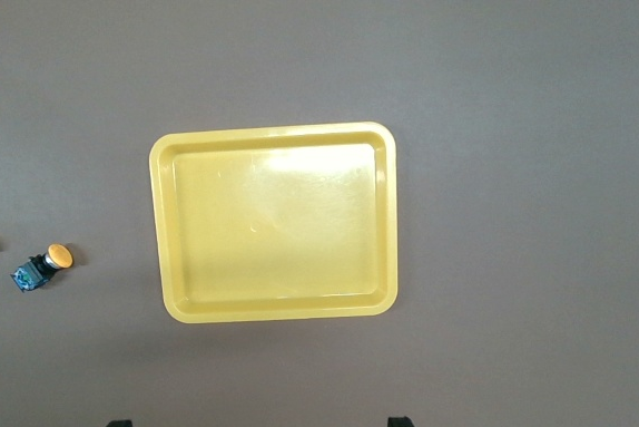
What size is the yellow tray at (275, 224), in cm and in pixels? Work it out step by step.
Real size ≈ 33.3 cm
Opposite edges: (156, 230), (396, 217)
Apparent size = √((396 - 156)² + (230 - 217)²) = 240 px
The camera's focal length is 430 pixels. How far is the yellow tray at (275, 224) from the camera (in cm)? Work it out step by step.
Distance from the camera = focal length · real size / apparent size = 430 · 33.3 / 240 = 59.7 cm
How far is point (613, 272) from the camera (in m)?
0.612
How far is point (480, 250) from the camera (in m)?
0.613
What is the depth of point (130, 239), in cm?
62.7
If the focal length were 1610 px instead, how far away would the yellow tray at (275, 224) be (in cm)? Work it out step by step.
Distance from the camera = focal length · real size / apparent size = 1610 · 33.3 / 240 = 223.4 cm
